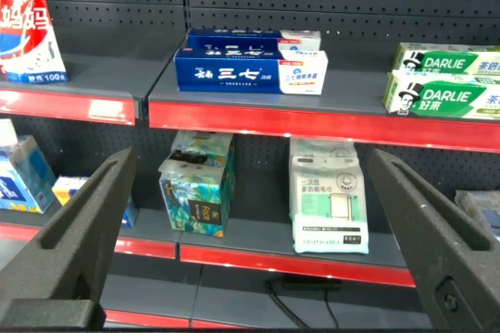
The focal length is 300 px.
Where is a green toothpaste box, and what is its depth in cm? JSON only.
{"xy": [423, 93], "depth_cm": 42.1}
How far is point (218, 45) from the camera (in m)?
0.53
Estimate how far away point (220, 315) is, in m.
0.94
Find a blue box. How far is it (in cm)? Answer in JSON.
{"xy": [10, 170], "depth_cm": 69.2}
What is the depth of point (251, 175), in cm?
91.9
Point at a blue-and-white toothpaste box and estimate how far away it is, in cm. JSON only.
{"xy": [206, 38], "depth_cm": 52.2}
